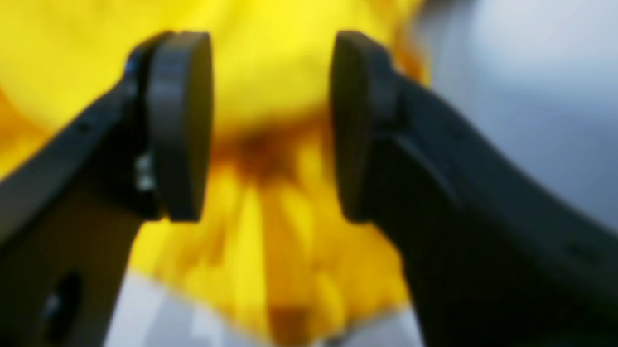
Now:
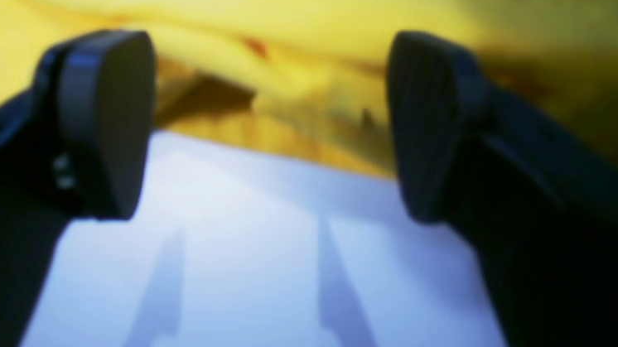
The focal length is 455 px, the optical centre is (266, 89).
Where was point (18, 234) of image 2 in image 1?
on the gripper
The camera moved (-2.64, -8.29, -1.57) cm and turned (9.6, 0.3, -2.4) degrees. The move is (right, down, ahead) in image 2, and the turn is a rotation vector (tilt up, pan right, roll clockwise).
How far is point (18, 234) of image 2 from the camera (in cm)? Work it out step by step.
Same point in image 1: it moves with the camera, so can't triangulate
Depth by eye ≈ 7.3 cm
